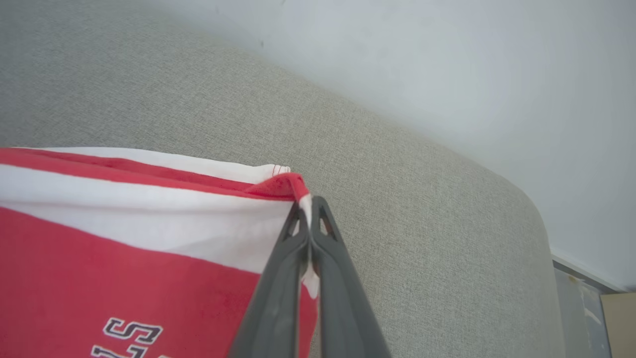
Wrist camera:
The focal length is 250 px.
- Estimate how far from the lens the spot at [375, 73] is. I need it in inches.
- 18 in
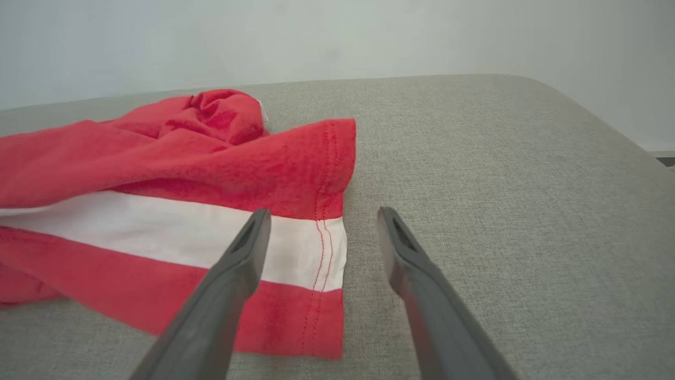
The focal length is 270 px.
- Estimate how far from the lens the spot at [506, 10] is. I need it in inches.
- 20 in
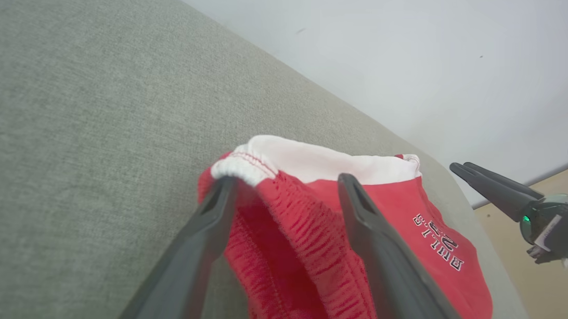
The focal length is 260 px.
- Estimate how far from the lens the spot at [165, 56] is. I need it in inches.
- 7 in
